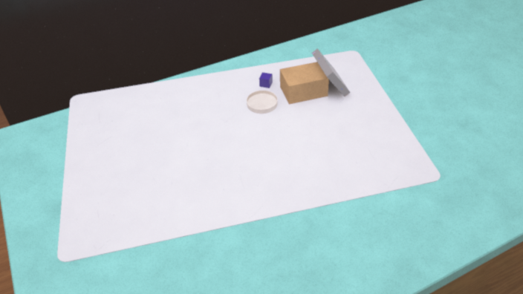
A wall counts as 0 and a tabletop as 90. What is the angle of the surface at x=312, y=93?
0°.
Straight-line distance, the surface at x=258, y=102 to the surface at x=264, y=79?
2 in.
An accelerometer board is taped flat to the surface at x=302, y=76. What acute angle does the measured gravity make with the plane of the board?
90°.
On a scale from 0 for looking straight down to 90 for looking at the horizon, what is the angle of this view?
46°.
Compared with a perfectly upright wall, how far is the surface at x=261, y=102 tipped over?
90°.
